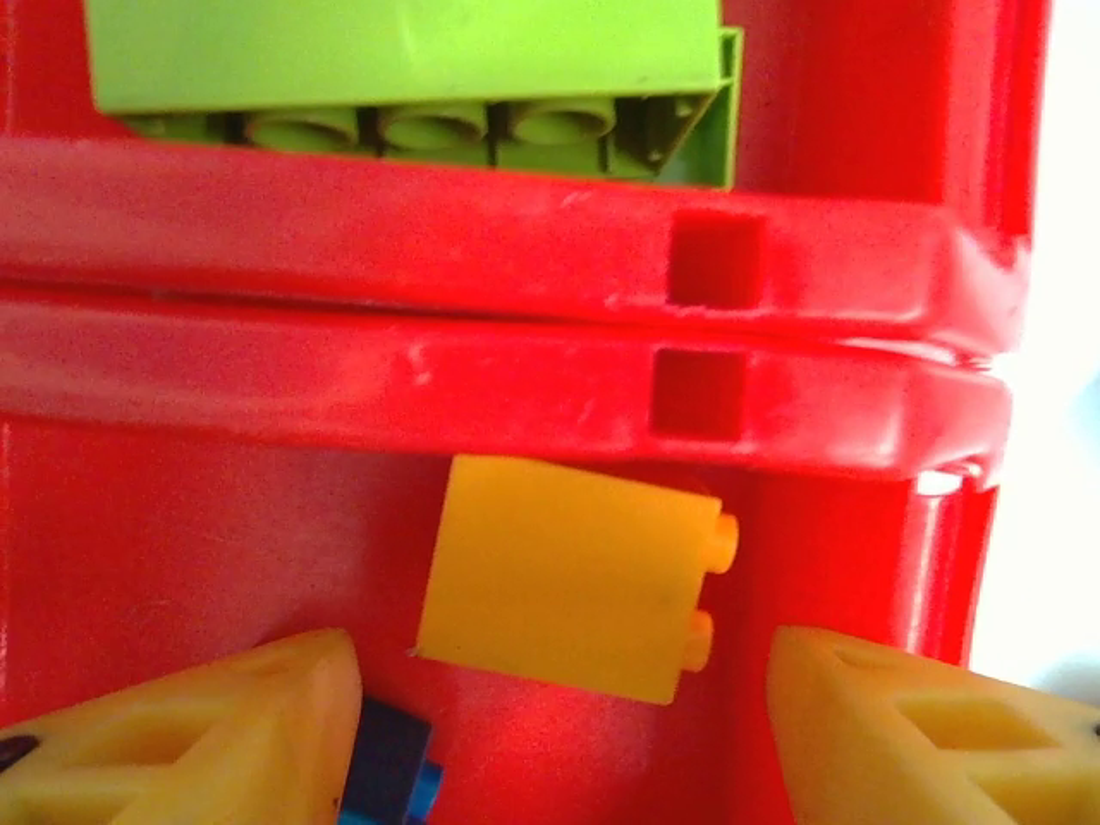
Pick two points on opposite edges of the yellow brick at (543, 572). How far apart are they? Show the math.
True size ≈ 3.4 cm
Edge pixels: (433, 550), (696, 604)
Size in pixels = √((696 − 433)² + (604 − 550)²) = 268 px
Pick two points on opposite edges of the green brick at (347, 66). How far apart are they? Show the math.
True size ≈ 7.9 cm
Edge pixels: (90, 49), (736, 94)
Size in pixels = √((736 − 90)² + (94 − 49)²) = 648 px
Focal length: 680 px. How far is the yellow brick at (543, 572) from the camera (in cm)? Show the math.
Distance from the camera = focal length × true size ÷ size in pixels = 680 × 3.4 ÷ 268 = 8.6 cm
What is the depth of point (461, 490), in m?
0.083
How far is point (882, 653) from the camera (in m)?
0.080
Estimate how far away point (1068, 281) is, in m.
0.127
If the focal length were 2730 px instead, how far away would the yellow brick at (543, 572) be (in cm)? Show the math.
Distance from the camera = focal length × true size ÷ size in pixels = 2730 × 3.4 ÷ 268 = 34.6 cm
